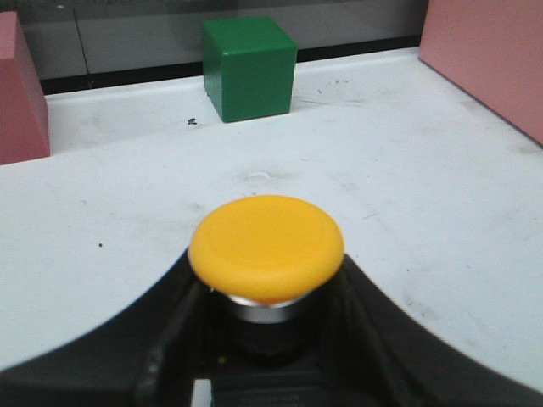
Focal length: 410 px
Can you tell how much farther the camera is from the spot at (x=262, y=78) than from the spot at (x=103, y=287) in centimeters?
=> 8.4 cm.
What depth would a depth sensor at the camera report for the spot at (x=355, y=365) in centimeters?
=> 9.0 cm.
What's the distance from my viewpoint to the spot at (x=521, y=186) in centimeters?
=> 24.5 cm.
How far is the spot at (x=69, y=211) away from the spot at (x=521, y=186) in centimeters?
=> 24.8 cm.
